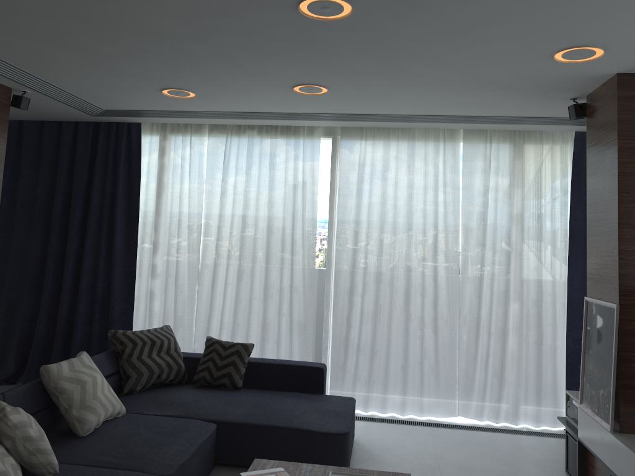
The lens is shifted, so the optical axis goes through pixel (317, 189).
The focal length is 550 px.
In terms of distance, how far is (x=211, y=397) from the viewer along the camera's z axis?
3893mm

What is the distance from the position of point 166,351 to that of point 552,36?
3458mm

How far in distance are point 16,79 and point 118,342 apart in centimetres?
206

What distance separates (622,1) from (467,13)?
2.09ft

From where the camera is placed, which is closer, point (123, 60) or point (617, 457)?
point (617, 457)

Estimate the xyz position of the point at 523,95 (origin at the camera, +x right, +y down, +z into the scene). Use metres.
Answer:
(1.42, -0.65, 3.77)

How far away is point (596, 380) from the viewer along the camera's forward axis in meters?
3.30

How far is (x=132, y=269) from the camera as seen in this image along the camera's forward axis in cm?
521

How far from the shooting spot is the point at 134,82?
12.8ft

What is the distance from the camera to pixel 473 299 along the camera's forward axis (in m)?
4.82

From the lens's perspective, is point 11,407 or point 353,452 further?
point 353,452

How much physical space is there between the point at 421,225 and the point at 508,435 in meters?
1.84

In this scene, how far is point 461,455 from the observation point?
3.94 m

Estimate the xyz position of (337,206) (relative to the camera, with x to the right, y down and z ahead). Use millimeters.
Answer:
(185, 166, 5185)

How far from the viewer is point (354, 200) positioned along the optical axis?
506 centimetres

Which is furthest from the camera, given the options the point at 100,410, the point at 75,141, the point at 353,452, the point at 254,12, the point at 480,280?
the point at 75,141

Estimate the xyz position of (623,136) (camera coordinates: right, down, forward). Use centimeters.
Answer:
(178, -31, 319)

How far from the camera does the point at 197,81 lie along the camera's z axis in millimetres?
3817

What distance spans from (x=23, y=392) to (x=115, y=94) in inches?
88.6

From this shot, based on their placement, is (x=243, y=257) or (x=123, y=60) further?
(x=243, y=257)

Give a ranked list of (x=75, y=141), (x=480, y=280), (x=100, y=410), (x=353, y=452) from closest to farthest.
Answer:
(x=100, y=410), (x=353, y=452), (x=480, y=280), (x=75, y=141)

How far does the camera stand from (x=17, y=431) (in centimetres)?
248

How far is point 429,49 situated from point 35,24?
2114 mm
